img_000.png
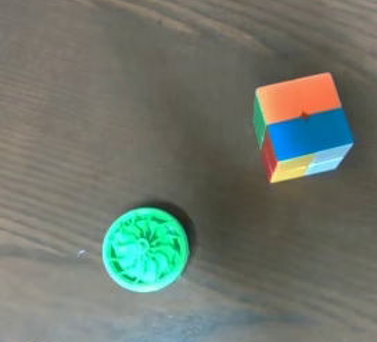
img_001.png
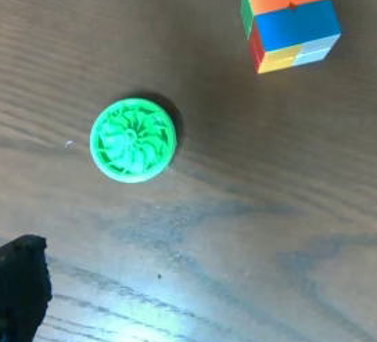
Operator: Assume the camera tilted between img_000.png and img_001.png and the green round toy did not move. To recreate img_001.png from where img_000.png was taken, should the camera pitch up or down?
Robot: Down.
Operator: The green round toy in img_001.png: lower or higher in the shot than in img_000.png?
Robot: Higher.
